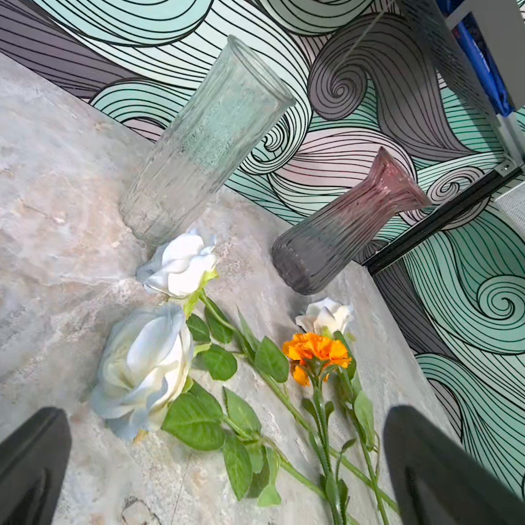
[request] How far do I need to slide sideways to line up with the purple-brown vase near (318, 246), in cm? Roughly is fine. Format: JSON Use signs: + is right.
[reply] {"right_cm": 14}
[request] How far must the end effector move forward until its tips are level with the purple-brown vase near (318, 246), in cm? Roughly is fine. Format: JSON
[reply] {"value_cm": 37}
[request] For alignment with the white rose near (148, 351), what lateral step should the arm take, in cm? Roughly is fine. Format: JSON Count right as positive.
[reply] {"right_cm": -5}
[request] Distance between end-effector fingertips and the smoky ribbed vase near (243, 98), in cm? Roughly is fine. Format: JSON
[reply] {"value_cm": 24}
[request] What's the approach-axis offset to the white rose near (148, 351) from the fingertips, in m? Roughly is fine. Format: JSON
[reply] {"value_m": 0.10}
